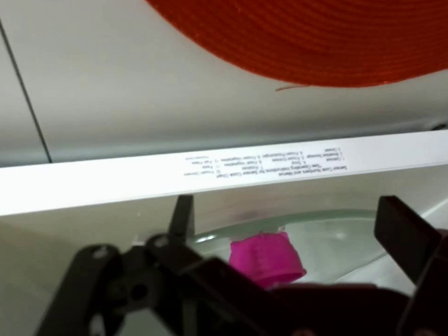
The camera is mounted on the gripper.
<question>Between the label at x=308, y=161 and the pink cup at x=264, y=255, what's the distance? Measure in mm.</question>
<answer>75 mm</answer>
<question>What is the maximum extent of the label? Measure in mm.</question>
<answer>Estimated 119 mm.</answer>
